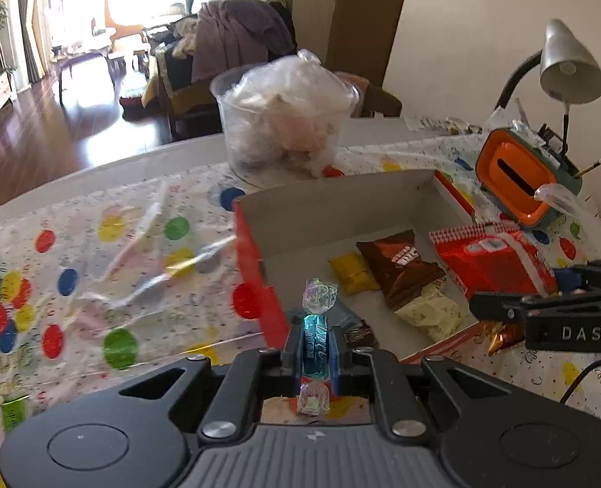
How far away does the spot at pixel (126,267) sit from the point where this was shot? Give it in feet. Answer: 1.3 ft
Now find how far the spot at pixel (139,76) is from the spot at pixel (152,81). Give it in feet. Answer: 3.5 ft
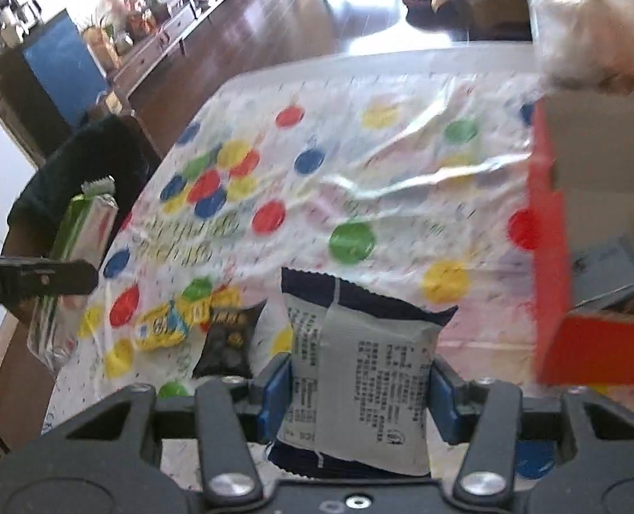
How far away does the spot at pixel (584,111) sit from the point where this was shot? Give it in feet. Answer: 1.0 ft
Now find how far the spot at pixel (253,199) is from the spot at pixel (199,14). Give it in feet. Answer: 11.1 ft
